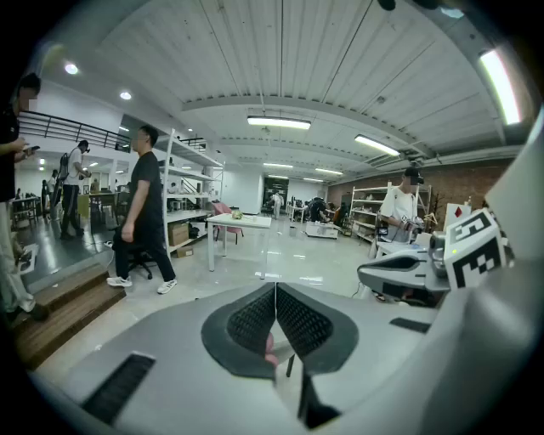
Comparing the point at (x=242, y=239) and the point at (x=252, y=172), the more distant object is the point at (x=252, y=172).
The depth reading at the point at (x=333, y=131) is 2.5 metres.
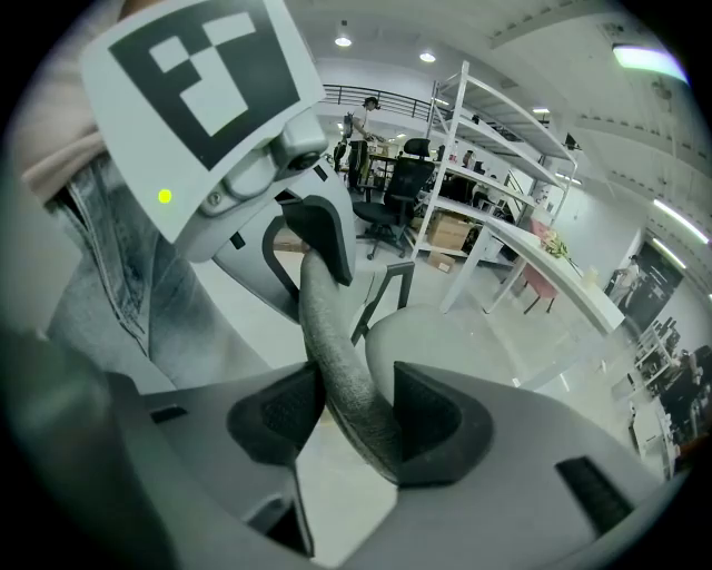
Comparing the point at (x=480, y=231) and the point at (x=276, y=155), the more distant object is the point at (x=480, y=231).
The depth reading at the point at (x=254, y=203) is 0.1 metres.
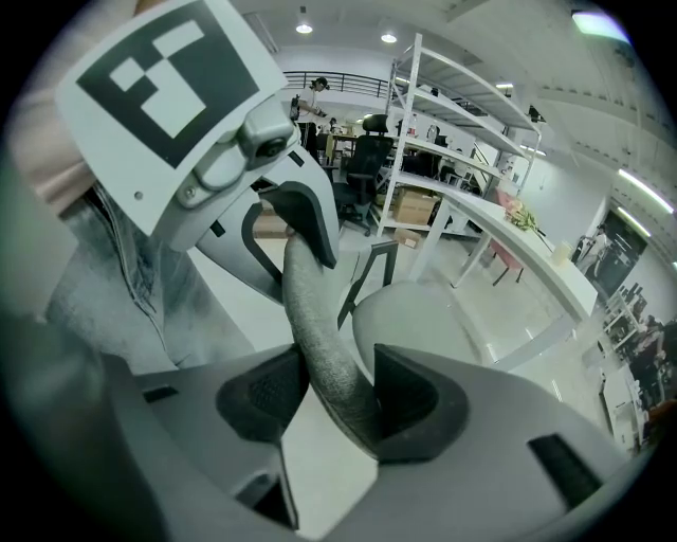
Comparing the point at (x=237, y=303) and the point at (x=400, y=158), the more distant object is the point at (x=400, y=158).
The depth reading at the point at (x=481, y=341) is 0.9 metres.
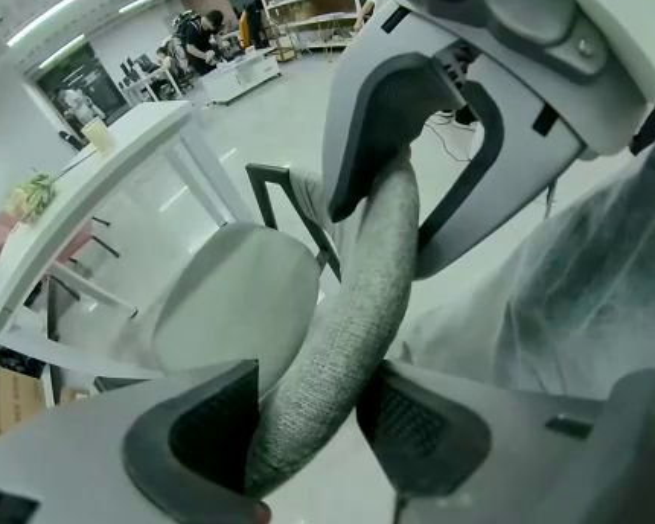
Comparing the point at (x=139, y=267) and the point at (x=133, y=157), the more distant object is the point at (x=139, y=267).
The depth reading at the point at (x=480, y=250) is 1.0 metres.
